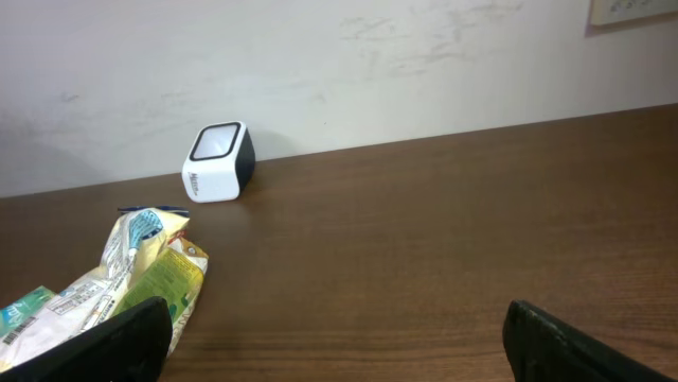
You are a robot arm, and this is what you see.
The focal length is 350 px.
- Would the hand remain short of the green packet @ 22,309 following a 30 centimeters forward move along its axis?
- No.
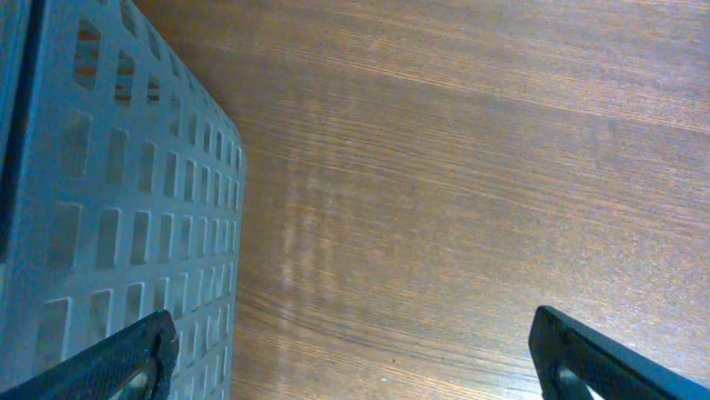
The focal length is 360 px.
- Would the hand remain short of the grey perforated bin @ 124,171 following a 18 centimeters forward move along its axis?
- No.
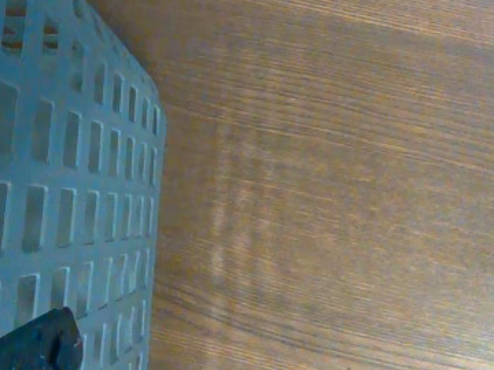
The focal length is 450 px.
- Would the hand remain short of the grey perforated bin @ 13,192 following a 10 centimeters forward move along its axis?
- No.
